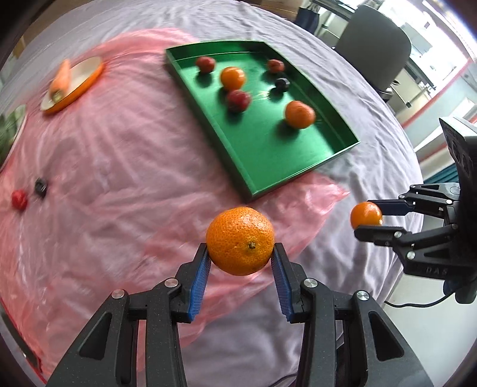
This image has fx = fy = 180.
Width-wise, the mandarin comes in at 4.3 cm.
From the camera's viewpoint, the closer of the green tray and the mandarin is the mandarin.
